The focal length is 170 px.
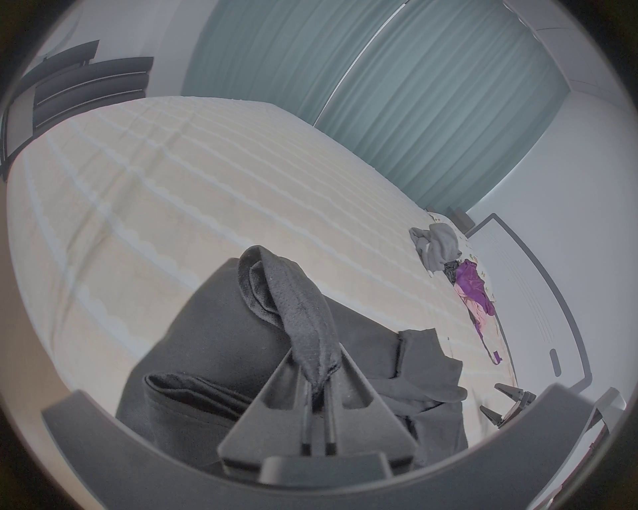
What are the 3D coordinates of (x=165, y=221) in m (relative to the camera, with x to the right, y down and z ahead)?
(-0.177, -0.039, 0.158)

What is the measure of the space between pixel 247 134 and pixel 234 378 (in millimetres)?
550

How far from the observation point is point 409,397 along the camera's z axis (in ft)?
0.553

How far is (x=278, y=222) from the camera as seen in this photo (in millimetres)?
257

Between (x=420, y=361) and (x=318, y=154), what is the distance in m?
0.697

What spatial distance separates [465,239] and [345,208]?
1.369 meters

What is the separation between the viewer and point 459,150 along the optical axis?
3.553ft

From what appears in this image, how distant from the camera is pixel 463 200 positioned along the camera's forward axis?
1355 mm

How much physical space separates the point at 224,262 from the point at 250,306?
6.6 centimetres

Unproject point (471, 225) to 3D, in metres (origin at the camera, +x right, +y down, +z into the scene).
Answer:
(1.418, -0.278, 1.260)

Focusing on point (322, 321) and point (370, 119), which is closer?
point (322, 321)

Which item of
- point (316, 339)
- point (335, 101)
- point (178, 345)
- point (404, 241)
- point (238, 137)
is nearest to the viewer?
point (316, 339)

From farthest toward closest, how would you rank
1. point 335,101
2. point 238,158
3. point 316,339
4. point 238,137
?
point 335,101 > point 238,137 > point 238,158 > point 316,339

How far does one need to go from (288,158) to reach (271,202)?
0.769 ft

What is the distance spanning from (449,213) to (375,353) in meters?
1.898

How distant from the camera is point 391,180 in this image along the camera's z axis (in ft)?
4.684

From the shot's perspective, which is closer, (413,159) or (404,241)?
(404,241)

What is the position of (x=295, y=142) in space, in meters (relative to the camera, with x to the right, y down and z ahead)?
(-0.083, -0.410, 0.555)

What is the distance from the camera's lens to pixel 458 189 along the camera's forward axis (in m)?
1.307

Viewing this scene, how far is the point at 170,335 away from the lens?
0.331 ft

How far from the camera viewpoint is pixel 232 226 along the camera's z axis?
208mm

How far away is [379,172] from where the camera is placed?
1409 millimetres

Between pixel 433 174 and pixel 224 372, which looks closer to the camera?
pixel 224 372
